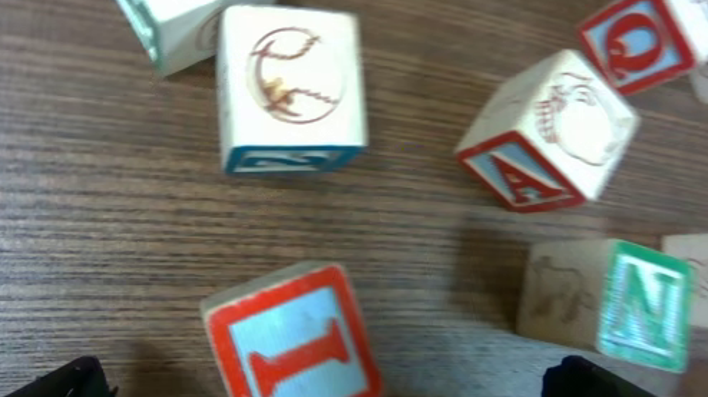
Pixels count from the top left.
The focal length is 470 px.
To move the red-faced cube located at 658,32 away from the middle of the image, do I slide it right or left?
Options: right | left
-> right
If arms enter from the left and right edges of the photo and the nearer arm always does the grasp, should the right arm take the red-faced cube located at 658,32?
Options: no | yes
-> yes
